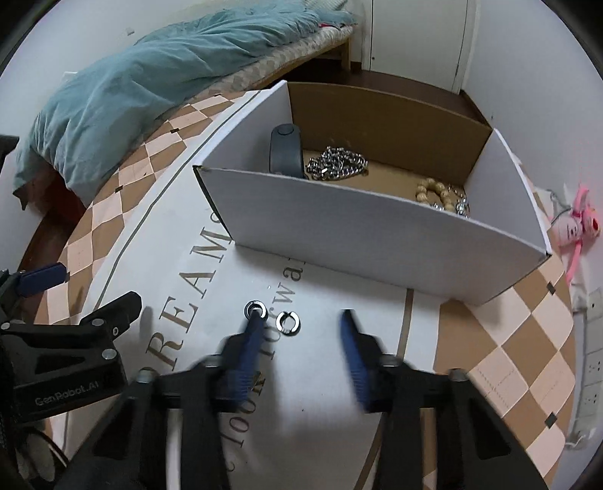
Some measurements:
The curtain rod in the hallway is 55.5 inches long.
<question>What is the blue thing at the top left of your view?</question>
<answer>It is a blue cover or blanket lying on a bed.</answer>
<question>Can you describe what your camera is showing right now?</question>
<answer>An open white cardboard box holding a few small items, including a metal chain and a beaded loop, sits on a table with a checked and lettered covering, with two small metal rings in front of it, black gripper parts in the foreground and a bed behind.</answer>
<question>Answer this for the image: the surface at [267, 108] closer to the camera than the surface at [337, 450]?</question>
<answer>No.</answer>
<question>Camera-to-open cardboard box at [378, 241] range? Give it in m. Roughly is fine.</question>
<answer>The open cardboard box at [378, 241] appears at a camera distance of 0.10 metres.</answer>
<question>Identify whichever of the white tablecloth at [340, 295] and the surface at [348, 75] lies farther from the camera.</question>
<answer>Looking at the white tablecloth at [340, 295] and the surface at [348, 75], the one further back is the surface at [348, 75].</answer>
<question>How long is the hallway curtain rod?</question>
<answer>55.5 inches</answer>
